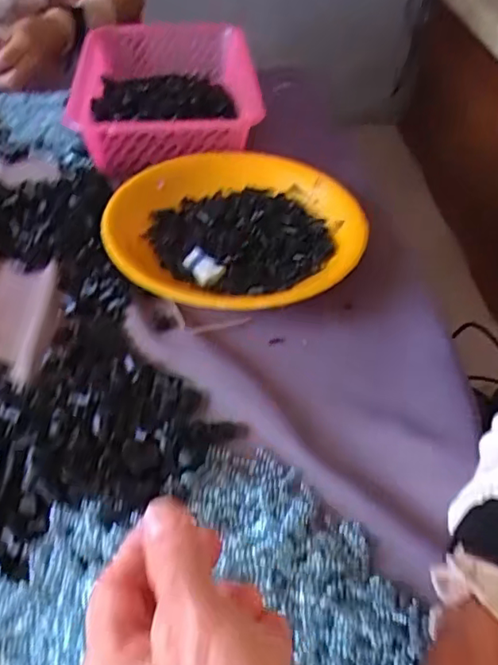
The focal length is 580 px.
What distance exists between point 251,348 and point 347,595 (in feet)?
0.689

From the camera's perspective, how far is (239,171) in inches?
24.46

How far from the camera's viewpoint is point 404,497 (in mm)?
390

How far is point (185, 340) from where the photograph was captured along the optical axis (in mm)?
484

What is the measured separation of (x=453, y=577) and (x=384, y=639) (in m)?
0.090

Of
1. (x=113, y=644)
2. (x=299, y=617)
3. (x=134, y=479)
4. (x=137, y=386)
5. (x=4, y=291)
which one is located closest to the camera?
(x=113, y=644)

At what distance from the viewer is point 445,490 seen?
1.278 ft

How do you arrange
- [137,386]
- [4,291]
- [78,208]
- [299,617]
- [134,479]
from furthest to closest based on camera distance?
[78,208]
[4,291]
[137,386]
[134,479]
[299,617]

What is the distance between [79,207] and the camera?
576mm

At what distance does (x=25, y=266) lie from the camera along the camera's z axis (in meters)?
0.544

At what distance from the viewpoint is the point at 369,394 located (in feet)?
1.515

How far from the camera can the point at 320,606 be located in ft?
1.085

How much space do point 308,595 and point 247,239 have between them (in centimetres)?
31.4

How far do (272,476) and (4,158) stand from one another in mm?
518

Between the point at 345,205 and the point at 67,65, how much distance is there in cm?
61.3

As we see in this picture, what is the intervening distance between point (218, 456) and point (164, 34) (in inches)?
25.52

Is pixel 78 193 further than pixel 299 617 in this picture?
Yes

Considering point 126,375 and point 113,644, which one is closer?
point 113,644

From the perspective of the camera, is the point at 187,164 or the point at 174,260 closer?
the point at 174,260

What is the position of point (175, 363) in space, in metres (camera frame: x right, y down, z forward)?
(-0.059, 0.025, 0.464)

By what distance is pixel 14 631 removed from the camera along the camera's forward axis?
31.6 cm

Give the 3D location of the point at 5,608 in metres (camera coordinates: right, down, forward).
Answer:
(-0.133, 0.150, 0.320)

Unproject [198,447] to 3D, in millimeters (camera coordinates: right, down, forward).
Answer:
(-35, 80, 411)
